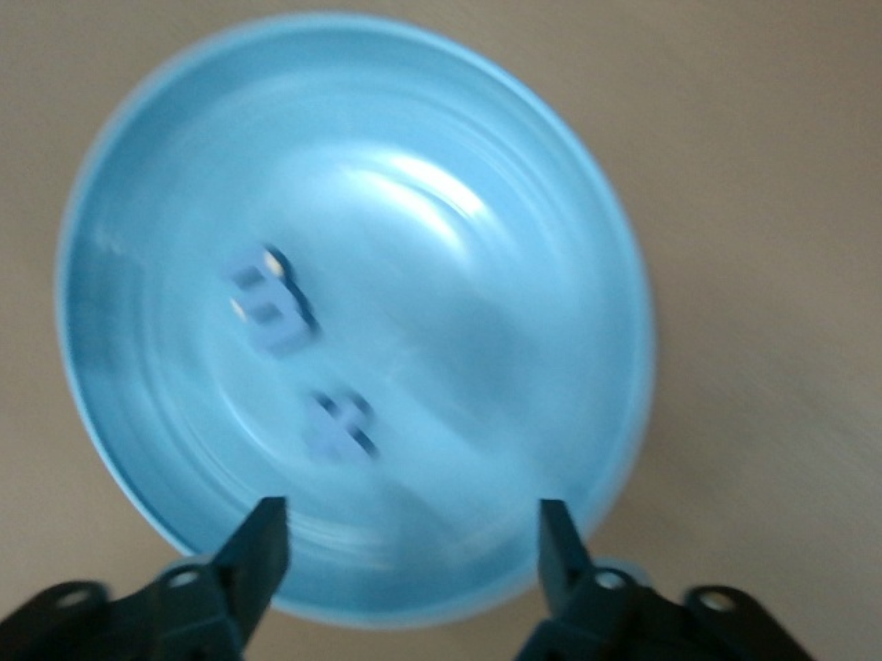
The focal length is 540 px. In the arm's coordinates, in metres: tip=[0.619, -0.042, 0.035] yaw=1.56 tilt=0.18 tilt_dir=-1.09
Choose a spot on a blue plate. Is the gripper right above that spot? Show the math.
Blue plate: pixel (353, 292)
Spot straight below the gripper: (428, 496)
Error right in the image ≈ -0.026 m
Error up in the image ≈ 0.074 m
Image right, in the arm's axes = (cos(yaw), sin(yaw)) = (cos(1.56), sin(1.56)) = (0.011, 1.000)
Image up, in the arm's axes = (-sin(yaw), cos(yaw)) = (-1.000, 0.011)
Move = error right × image right + error up × image up = -0.026 × (0.011, 1.000) + 0.074 × (-1.000, 0.011) = (-0.074, -0.025) m
New position = tip + move = (0.619, -0.042) + (-0.074, -0.025) = (0.545, -0.067) m
Length of the move = √((-0.074)² + (-0.025)²) = 0.078 m
Lined up (within 0.02 m)? 0.078 ≥ 0.02, so no
